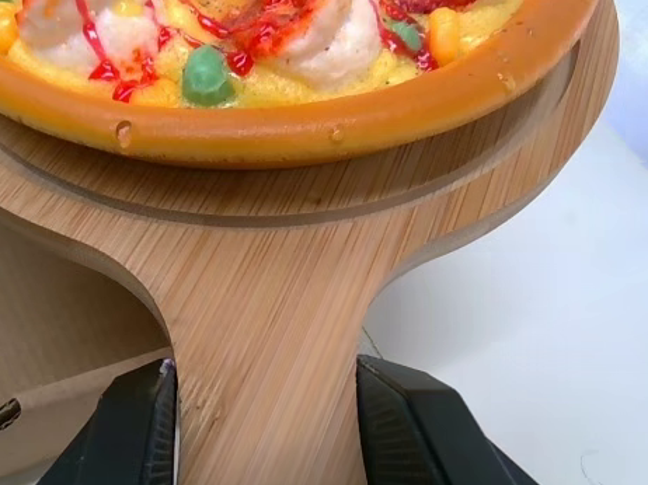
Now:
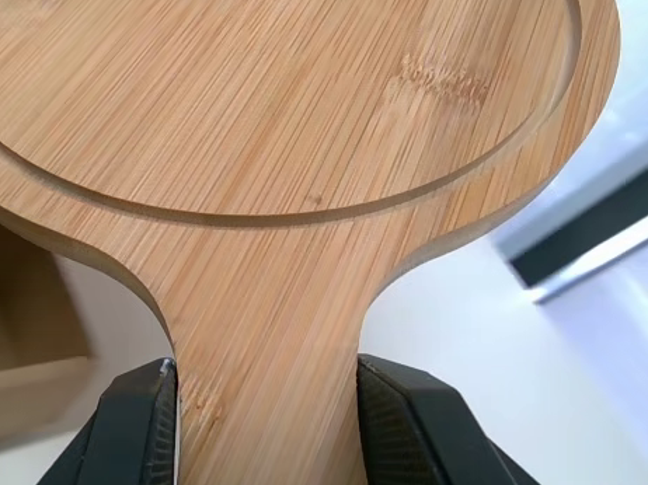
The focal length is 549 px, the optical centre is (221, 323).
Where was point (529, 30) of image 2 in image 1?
out of view
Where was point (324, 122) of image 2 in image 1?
hidden
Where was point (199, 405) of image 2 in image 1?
moved
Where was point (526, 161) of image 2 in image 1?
moved
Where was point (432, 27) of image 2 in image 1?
out of view
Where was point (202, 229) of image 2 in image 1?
moved
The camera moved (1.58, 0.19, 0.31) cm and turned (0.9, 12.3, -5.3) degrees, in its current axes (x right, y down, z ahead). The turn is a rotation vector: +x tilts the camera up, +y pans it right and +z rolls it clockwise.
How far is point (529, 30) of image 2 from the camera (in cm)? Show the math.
Match in image 1: out of view, so can't triangulate
Estimated depth ≈ 14.6 cm
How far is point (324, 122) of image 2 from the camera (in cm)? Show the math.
Match in image 1: hidden, so can't triangulate
Estimated depth ≈ 13.1 cm
